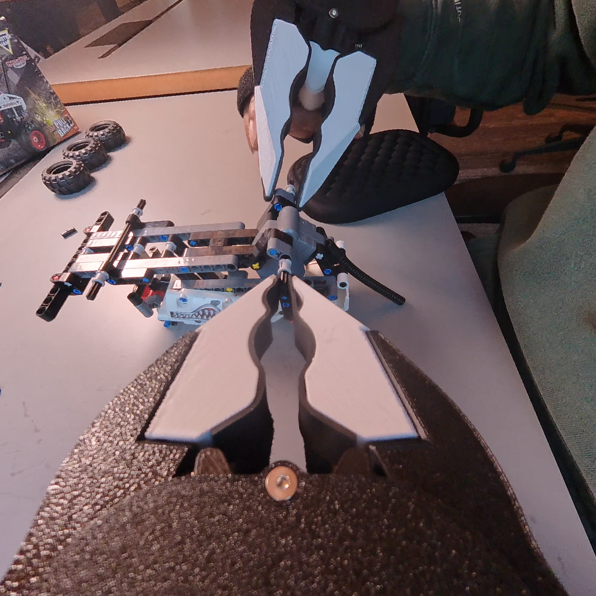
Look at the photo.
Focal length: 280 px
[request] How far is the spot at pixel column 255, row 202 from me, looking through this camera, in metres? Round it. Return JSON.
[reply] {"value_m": 0.33}
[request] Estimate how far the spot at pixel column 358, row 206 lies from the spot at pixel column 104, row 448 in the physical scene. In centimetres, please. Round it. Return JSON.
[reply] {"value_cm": 28}
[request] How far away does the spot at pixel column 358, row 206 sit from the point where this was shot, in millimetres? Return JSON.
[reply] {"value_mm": 287}
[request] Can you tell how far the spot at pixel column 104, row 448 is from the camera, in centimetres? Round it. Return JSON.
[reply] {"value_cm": 6}
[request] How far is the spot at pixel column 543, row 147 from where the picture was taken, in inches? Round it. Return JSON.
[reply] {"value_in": 55}
